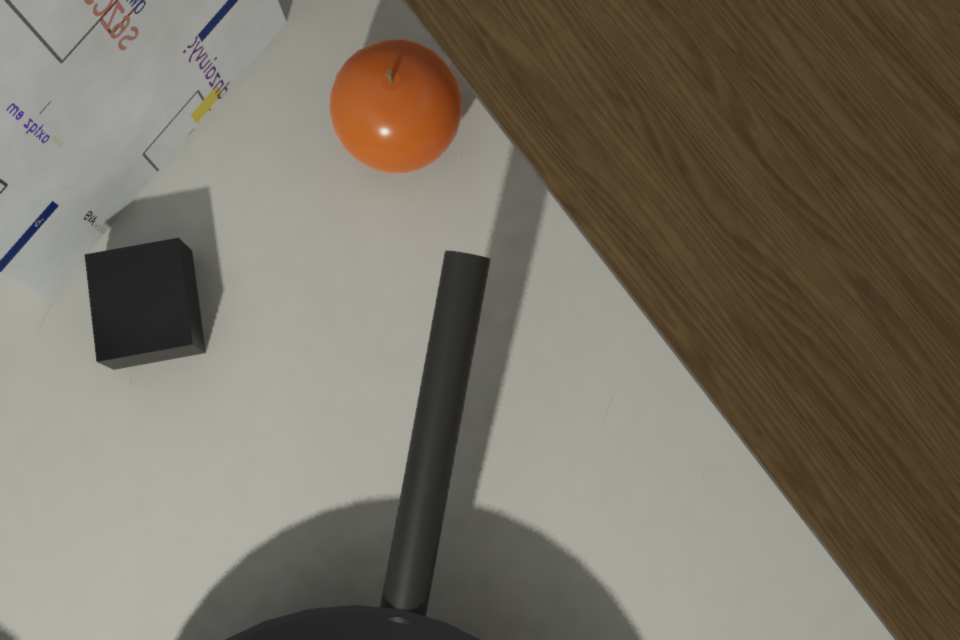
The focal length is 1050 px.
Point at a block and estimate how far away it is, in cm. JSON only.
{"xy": [144, 304], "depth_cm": 53.0}
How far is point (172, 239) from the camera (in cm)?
53.7
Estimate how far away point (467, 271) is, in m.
0.482
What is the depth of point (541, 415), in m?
0.543
